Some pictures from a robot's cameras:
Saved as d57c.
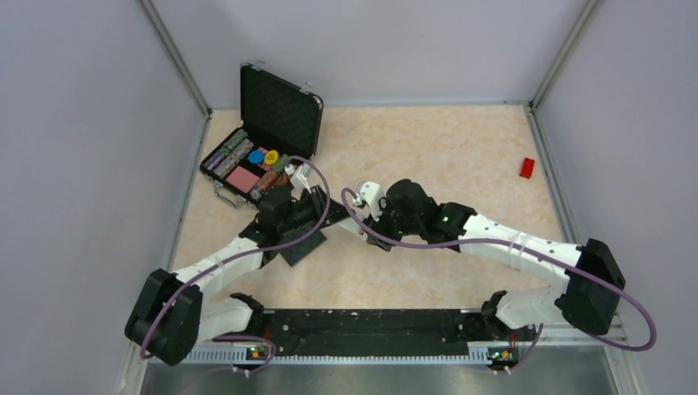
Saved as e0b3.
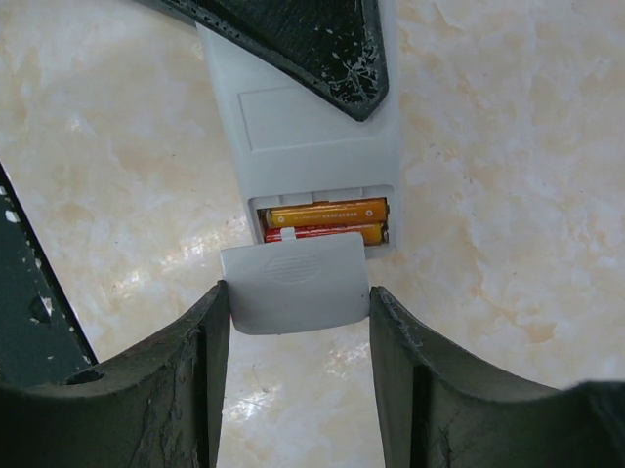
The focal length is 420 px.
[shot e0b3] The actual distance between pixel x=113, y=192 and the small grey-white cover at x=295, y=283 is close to 0.185 meters.
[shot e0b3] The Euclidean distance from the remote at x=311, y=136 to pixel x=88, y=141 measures 0.213 meters.
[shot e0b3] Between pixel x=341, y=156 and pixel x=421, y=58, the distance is 0.185 meters.
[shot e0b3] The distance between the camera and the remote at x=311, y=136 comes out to 0.127 meters.
